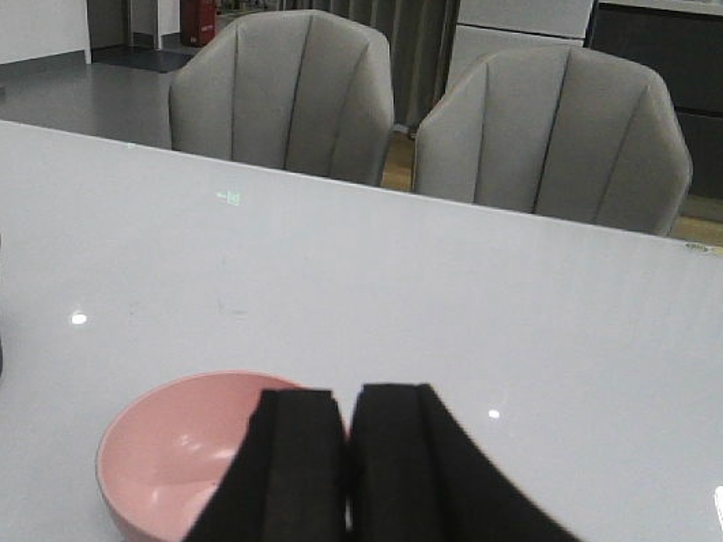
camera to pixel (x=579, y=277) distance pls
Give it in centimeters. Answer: 73.9 cm
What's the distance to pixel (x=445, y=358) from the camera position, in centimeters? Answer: 56.7 cm
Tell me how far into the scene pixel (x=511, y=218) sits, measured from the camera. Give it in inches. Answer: 34.4 in
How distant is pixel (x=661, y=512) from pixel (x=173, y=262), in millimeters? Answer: 472 mm
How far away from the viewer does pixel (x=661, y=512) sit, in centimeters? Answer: 43.9 cm
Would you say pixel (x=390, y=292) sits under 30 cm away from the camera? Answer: No
